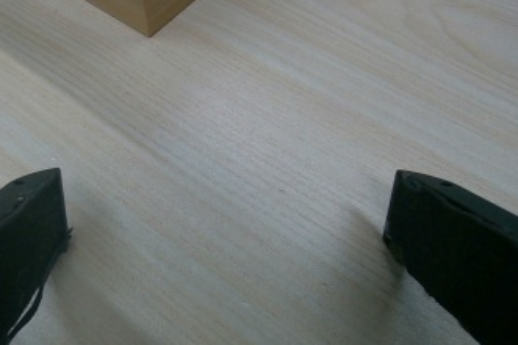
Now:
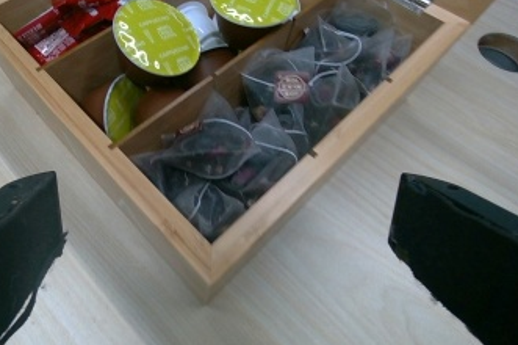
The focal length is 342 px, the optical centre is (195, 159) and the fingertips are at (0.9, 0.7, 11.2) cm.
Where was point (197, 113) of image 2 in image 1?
out of view
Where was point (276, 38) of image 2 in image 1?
out of view
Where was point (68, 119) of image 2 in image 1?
out of view
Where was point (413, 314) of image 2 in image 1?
[449, 17]
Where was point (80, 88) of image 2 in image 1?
out of view
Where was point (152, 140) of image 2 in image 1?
out of view
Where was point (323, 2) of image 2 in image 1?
out of view
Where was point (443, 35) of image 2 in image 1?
out of view
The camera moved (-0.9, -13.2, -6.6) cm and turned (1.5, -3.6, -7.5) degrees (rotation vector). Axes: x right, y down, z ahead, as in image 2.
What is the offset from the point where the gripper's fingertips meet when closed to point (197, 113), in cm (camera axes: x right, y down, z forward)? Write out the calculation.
In image 1: out of view, so can't triangulate
Depth ≈ 20.3 cm
Right of the camera = (x - centre x) · depth / focal length = (197 - 195) · 20.3 / 342 = 0.1 cm
Down from the camera = (y - centre y) · depth / focal length = (113 - 159) · 20.3 / 342 = -2.7 cm
From the fingertips = (right, down, depth) - fingertips = (0.1, -2.7, 20.3) - (0.9, 0.7, 11.2) = (-0.8, -3.4, 9.1) cm
Between the fingers? no
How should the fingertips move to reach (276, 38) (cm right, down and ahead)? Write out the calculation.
In image 1: out of view, so can't triangulate
Depth ≈ 21.2 cm
Right of the camera = (x - centre x) · depth / focal length = (276 - 195) · 21.2 / 342 = 5.0 cm
Down from the camera = (y - centre y) · depth / focal length = (38 - 159) · 21.2 / 342 = -7.5 cm
From the fingertips = (right, down, depth) - fingertips = (5.0, -7.5, 21.2) - (0.9, 0.7, 11.2) = (4.1, -8.2, 10.0) cm
Between the fingers? no
